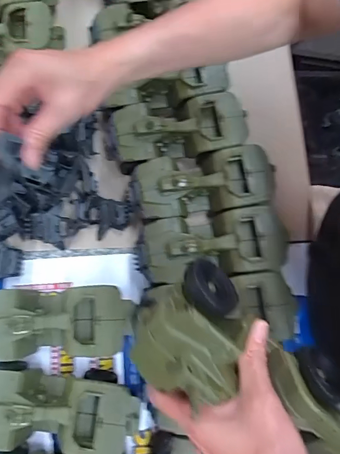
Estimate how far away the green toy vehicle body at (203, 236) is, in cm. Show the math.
Edge pixels: (138, 254), (284, 236)
True span ≈ 19.1 cm
Span in pixels = √((284 - 138)² + (254 - 236)²) = 147 px
Focal length ≈ 390 px
Depth = focal length × true span / span in pixels = 390 × 19.1 / 147 = 50.7 cm
